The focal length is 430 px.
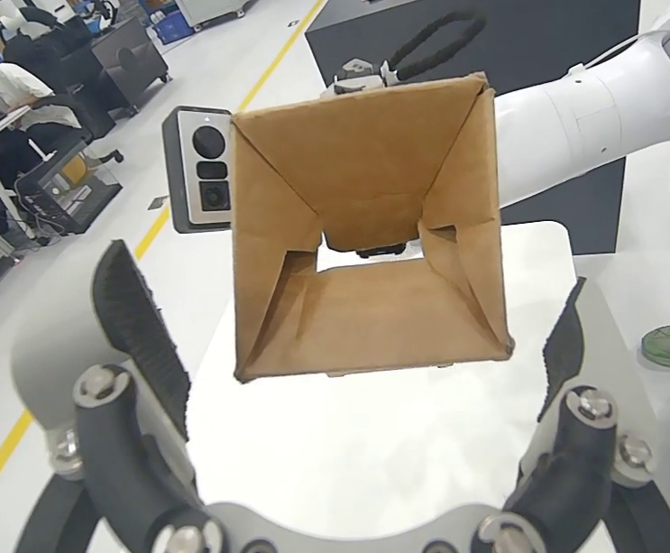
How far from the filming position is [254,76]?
145.25 inches

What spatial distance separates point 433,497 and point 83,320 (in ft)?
1.628

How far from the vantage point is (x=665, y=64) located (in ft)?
1.086

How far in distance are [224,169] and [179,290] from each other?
193.9cm

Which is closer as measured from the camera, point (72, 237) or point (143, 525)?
point (143, 525)

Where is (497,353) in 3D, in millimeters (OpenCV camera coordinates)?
(44, 21, 116)

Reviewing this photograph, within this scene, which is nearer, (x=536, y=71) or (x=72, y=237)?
(x=536, y=71)

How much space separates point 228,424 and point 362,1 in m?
1.028

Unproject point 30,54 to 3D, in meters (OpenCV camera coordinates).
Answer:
(-2.448, -1.772, 3.357)

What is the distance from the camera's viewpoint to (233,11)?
17.202 feet

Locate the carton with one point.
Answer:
(371, 248)

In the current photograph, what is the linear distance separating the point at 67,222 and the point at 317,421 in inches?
111.36

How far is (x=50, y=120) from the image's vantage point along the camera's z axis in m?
2.924

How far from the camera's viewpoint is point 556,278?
1.968ft

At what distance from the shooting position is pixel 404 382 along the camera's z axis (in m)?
0.591

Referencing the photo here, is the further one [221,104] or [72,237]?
[221,104]

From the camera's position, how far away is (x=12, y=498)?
158.8 centimetres

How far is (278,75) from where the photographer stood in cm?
349.5
